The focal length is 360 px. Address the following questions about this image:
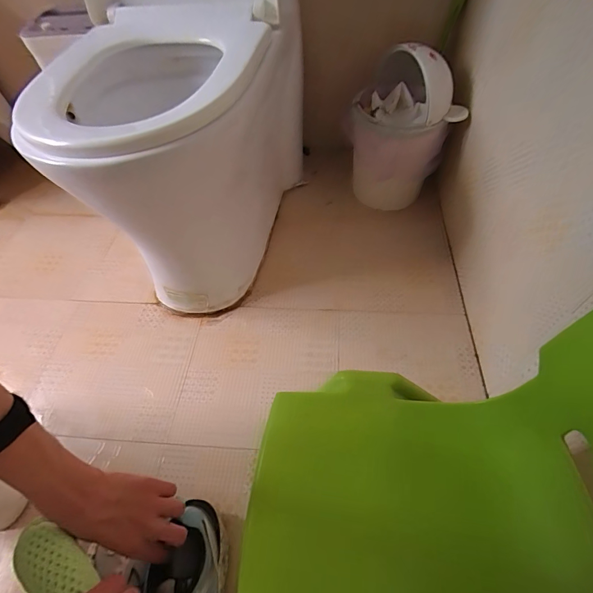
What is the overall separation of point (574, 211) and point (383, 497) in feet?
1.304

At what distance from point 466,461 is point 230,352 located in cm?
48.0

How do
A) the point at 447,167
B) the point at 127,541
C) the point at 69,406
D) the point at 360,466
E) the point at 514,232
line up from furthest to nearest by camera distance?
the point at 447,167 > the point at 69,406 > the point at 514,232 > the point at 127,541 > the point at 360,466

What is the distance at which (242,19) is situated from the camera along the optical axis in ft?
1.983

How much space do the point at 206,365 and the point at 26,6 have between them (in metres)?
0.858

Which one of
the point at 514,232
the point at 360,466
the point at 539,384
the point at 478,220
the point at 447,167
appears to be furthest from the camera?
the point at 447,167

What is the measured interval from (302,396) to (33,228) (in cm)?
94.4

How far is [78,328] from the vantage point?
764mm

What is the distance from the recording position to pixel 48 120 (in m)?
0.471

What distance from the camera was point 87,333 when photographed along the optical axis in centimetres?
75.8

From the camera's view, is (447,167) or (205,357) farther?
(447,167)

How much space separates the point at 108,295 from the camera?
31.57 inches

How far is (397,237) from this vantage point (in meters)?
0.872

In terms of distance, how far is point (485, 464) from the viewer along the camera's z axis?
1.077 ft

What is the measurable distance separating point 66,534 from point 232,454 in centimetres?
25.9

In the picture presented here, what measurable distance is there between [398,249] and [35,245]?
0.912 meters

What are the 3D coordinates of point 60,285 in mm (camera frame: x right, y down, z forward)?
(-551, -26, 835)

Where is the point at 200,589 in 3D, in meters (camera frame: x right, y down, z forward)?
(-0.117, 0.357, 0.436)

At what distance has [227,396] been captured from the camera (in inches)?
26.15

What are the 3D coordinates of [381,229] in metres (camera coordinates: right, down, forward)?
(0.213, -0.168, 0.895)

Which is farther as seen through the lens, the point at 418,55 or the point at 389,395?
the point at 418,55

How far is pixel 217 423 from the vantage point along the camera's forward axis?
2.082 feet

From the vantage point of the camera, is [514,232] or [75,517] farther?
[514,232]
